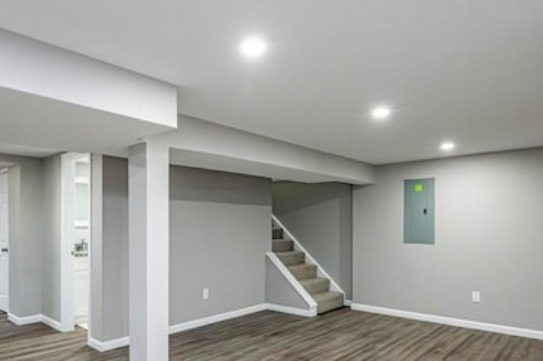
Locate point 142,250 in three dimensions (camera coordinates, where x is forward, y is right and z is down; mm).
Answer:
(3047, -992, 534)

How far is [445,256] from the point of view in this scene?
5955 mm

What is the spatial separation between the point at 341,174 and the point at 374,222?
123 centimetres

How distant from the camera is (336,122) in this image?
3990 mm

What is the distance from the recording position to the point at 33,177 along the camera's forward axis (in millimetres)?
5284

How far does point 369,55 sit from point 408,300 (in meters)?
4.60

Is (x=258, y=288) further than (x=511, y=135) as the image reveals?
Yes

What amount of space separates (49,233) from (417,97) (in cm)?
449

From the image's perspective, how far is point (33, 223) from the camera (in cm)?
521

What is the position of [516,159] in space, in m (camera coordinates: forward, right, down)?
(5.63, 2.91, -0.20)

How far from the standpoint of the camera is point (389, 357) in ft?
14.1

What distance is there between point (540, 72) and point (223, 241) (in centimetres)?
394

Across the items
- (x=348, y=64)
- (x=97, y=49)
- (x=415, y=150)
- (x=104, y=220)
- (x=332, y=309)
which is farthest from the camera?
(x=332, y=309)

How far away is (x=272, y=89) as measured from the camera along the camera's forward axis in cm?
302

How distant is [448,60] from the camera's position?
8.76 ft

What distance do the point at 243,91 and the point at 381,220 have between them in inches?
164

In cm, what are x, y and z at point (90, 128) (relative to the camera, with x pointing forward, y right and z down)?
(268, -120, -34)

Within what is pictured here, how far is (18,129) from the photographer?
2599 millimetres

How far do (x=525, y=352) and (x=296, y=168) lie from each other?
10.2 feet

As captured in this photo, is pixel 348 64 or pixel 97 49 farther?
pixel 348 64

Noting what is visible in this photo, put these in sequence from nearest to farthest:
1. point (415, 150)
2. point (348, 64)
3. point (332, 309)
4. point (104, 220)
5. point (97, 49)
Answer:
point (97, 49)
point (348, 64)
point (104, 220)
point (415, 150)
point (332, 309)

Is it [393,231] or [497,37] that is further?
[393,231]

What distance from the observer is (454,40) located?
2407 millimetres
